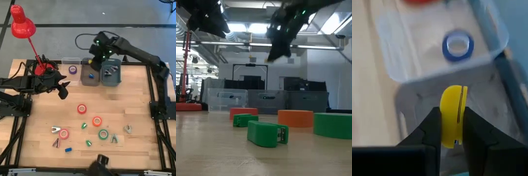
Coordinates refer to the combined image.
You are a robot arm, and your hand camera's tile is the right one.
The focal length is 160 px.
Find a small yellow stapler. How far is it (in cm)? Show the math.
Location: (453, 113)
Edge pixels: (448, 148), (455, 85)
Size in pixels = √((455 − 448)² + (148 − 85)²) = 63 px
True size ≈ 4.1 cm
Depth = focal length × true size ÷ size in pixels = 160 × 4.1 ÷ 63 = 10.4 cm
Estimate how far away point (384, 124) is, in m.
0.314
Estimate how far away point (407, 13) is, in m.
0.367
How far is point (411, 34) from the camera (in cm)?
35.3
